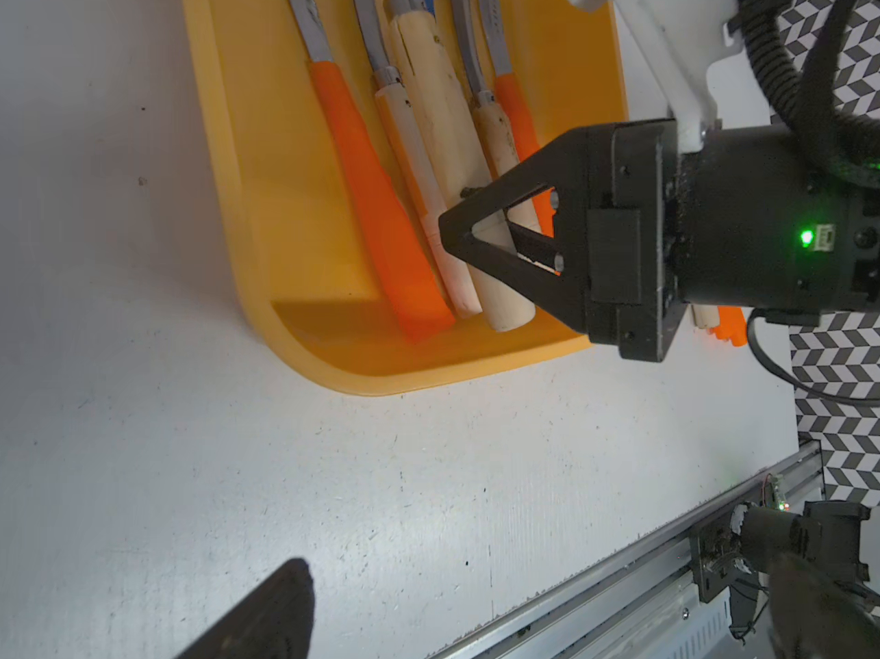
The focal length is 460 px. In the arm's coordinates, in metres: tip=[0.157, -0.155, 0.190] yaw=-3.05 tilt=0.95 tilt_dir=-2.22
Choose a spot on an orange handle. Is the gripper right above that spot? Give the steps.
Orange handle: at (407, 278)
Going straight down, the gripper lands at: (259, 463)
Gap right in the image ≈ 0.060 m
Gap up in the image ≈ 0.088 m
Image right, in the arm's axes = (cos(yaw), sin(yaw)) = (cos(-3.05), sin(-3.05)) = (-0.996, -0.091)
Image up, in the arm's axes = (-sin(yaw), cos(yaw)) = (0.091, -0.996)
Move = gap right × image right + gap up × image up = 0.060 × (-0.996, -0.091) + 0.088 × (0.091, -0.996) = (-0.052, -0.093) m
Target = tip + move = (0.157, -0.155) + (-0.052, -0.093) = (0.105, -0.248) m
Length of the move = √((-0.052)² + (-0.093)²) = 0.107 m
Lined up (within 0.02 m)? 0.107 ≥ 0.02, so no
